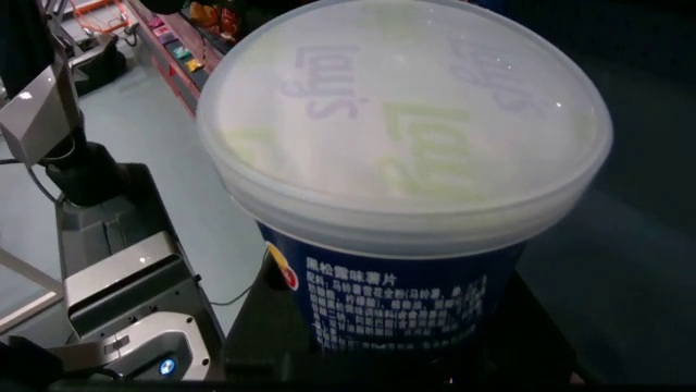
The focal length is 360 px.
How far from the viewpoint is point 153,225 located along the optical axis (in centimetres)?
49.6

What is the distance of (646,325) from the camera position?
188 mm

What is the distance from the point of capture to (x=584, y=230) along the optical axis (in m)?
0.23

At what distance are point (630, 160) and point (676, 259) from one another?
0.284 ft

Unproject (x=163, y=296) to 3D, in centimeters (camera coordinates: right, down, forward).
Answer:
(-22.7, 12.5, 44.3)

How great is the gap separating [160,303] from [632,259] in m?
0.47

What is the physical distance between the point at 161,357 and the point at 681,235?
1.584ft

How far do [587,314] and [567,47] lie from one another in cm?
29.8

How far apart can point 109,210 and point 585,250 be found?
570mm

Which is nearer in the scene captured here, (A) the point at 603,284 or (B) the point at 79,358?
(A) the point at 603,284

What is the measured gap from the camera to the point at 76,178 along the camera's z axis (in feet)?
1.59

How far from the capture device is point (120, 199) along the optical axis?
52.3cm

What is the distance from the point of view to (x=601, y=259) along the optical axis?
216 mm

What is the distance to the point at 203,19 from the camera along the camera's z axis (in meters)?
0.56

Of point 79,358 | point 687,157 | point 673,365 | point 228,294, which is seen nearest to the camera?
point 673,365

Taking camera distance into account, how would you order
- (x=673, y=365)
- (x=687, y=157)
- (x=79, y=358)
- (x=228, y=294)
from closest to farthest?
(x=673, y=365)
(x=687, y=157)
(x=79, y=358)
(x=228, y=294)

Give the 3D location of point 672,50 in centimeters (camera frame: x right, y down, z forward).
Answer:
(27.9, -12.5, 30.2)

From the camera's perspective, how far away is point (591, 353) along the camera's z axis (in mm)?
184

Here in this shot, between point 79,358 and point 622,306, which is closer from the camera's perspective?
point 622,306

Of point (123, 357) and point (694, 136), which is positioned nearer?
point (694, 136)

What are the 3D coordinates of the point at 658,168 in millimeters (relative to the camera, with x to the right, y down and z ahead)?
(227, -21, 256)

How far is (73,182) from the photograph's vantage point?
488 millimetres

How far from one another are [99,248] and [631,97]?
62.3cm
